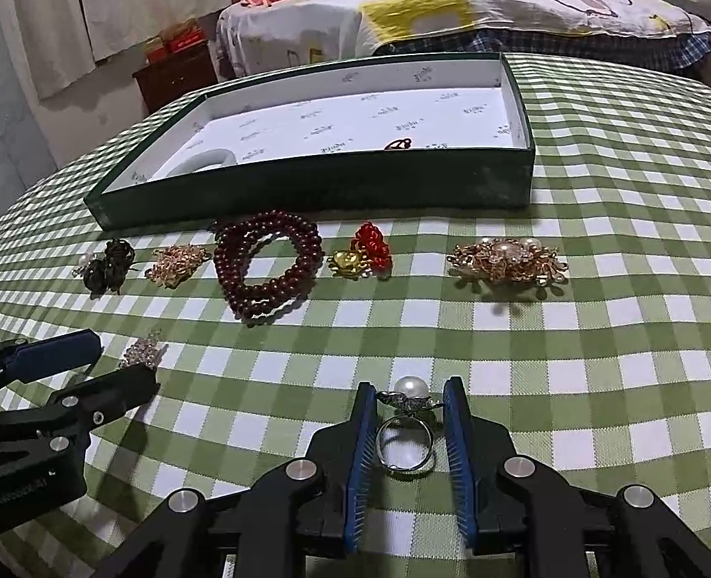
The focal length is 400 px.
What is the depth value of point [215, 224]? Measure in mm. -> Approximately 235 mm
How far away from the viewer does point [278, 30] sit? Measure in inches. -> Approximately 36.0 in
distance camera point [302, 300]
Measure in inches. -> Approximately 6.9 in
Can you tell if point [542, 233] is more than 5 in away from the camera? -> Yes
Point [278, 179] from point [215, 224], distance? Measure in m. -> Approximately 0.055 m
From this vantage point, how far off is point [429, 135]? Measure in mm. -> Approximately 262 mm
